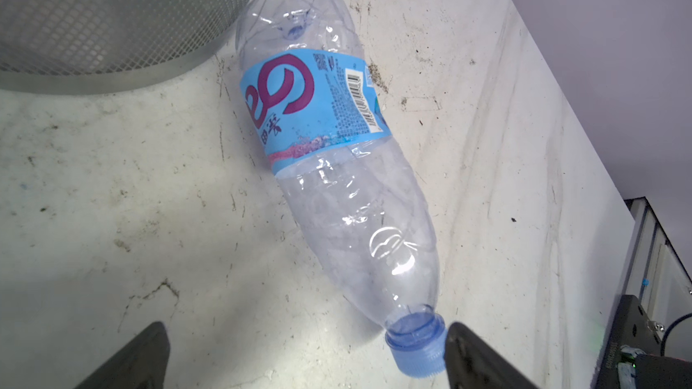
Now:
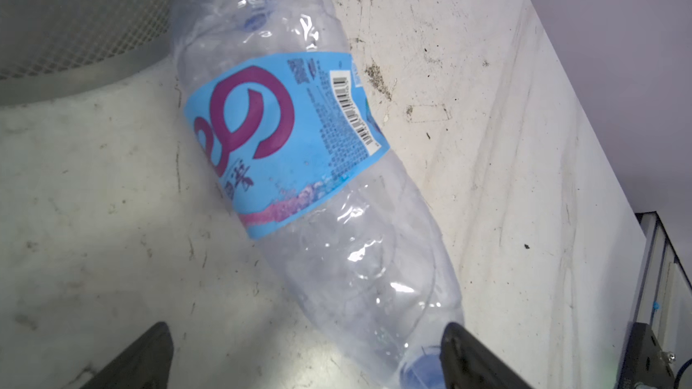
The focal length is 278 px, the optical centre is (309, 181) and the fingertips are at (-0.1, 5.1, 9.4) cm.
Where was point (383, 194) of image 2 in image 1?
[379, 162]
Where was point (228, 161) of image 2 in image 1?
[266, 114]
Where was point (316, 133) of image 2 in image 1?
[328, 104]
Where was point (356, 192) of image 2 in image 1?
[358, 156]
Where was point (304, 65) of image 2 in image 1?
[325, 59]
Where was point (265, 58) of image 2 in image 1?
[298, 50]
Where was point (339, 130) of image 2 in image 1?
[346, 107]
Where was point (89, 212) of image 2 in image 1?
[161, 172]
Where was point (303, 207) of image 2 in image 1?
[313, 150]
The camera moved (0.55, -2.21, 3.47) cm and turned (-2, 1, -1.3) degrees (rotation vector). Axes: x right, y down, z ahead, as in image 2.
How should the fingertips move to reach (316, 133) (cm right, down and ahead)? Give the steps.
In image 1: (328, 104)
Lens distortion: small, but non-square pixels can throw off triangulation
Depth ≈ 9.3 cm
Right of the camera = (x - centre x) · depth / focal length = (316 - 309) · 9.3 / 278 = 0.2 cm
Down from the camera = (y - centre y) · depth / focal length = (133 - 181) · 9.3 / 278 = -1.6 cm
From the fingertips = (right, down, depth) - fingertips = (0.2, -1.6, 9.3) - (-0.1, 5.1, 9.4) = (0.3, -6.7, -0.1) cm
If I closed now, would that point be between the fingertips? no
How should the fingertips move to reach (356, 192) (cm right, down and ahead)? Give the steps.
In image 1: (358, 156)
Lens distortion: small
Corrected for the turn = (358, 156) rotated by (2, -1, 1.3) degrees = (354, 147)
Shift in y = 147 - 192 = -45 px
Pixels from centre = 147 - 181 = -34 px
Depth = (focal length · move down - pixels from centre · move ahead) / shift = (278 · (-2.21) - (-34) · 3.47) / (-45) = (-614.38 - (-117.98)) / (-45) = -496.4 / (-45) = 11.0 cm
Right of the camera = (x - centre x) · depth / focal length = (356 - 309) · 11.0 / 278 = 1.9 cm
Down from the camera = (y - centre y) · depth / focal length = (192 - 181) · 11.0 / 278 = 0.4 cm
From the fingertips = (right, down, depth) - fingertips = (1.9, 0.4, 11.0) - (-0.1, 5.1, 9.4) = (2.0, -4.7, 1.6) cm
If I closed now, would that point be between the fingertips? no
